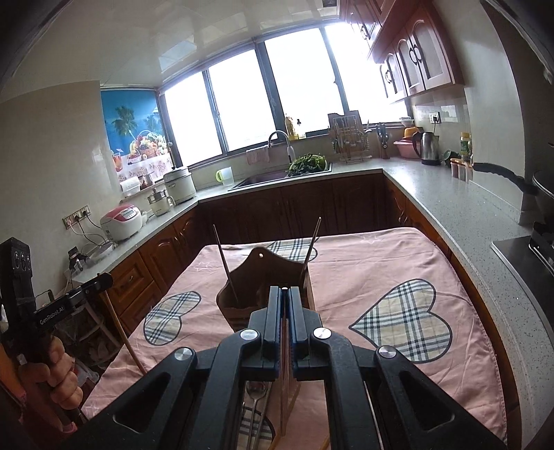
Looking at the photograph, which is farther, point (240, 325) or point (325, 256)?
point (325, 256)

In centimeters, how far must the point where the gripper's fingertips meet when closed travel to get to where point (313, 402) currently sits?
24.8

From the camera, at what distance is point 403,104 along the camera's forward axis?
1.504 meters

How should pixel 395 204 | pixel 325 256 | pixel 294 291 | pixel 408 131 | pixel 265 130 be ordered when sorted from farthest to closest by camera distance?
1. pixel 265 130
2. pixel 408 131
3. pixel 395 204
4. pixel 325 256
5. pixel 294 291

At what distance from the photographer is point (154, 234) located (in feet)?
4.005

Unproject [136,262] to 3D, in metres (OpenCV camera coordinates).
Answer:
(-0.868, 0.152, 1.057)

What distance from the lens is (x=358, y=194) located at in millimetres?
1345

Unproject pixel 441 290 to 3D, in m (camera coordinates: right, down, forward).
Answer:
(0.341, 0.112, 0.350)

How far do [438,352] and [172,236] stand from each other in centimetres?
154.4

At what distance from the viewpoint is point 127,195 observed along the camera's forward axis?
1509mm

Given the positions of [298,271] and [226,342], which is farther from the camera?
[298,271]

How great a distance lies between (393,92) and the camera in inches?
46.76

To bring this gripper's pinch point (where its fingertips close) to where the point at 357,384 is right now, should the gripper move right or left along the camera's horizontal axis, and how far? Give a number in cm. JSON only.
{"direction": "right", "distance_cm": 2.2}

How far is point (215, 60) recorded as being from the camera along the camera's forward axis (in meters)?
1.648

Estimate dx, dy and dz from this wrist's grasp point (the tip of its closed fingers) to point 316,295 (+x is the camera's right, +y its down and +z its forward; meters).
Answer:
(0.078, 0.096, 0.341)

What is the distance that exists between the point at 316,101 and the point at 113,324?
7.987 ft

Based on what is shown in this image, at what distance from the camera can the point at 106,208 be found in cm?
128.6

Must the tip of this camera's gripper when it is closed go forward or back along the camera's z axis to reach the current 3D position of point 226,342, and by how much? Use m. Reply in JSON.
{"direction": "back", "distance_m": 0.057}

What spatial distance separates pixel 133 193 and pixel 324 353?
6.789 feet

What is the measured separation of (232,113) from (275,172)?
2.957 feet

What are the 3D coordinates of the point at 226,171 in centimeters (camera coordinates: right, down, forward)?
(-50.5, -61.4, 186.5)

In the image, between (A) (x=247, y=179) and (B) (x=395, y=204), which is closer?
(B) (x=395, y=204)

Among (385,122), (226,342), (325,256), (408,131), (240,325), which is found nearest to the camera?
(226,342)

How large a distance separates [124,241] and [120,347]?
716 millimetres

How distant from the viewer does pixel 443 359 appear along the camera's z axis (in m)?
0.227

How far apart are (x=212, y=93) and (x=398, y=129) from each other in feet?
6.366

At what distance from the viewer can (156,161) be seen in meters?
1.998
